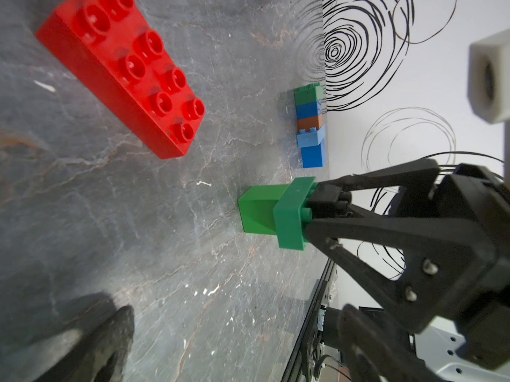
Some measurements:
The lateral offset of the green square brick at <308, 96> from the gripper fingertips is 4 inches right.
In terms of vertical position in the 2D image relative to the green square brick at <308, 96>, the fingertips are further down.
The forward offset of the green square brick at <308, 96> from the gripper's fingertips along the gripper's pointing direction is 11 inches.
